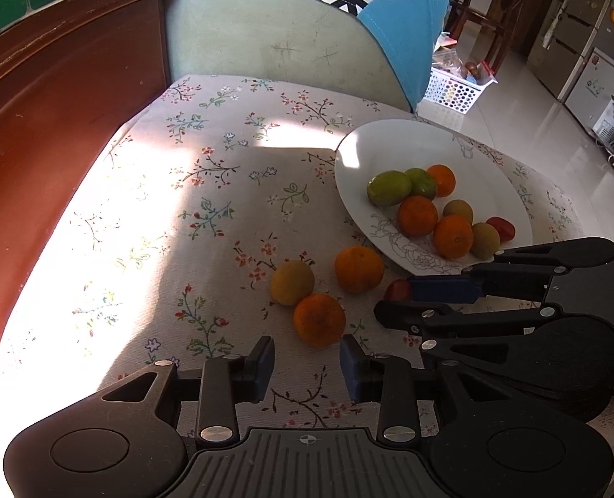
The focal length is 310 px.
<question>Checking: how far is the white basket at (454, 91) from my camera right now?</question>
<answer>About 40.5 inches.</answer>
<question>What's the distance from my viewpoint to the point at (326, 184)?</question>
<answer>Maybe 10.3 inches.</answer>
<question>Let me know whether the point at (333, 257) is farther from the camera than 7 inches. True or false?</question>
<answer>True.</answer>
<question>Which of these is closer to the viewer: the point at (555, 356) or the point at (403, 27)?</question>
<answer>the point at (555, 356)</answer>
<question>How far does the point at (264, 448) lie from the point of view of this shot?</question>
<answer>The depth is 2.1 inches.</answer>
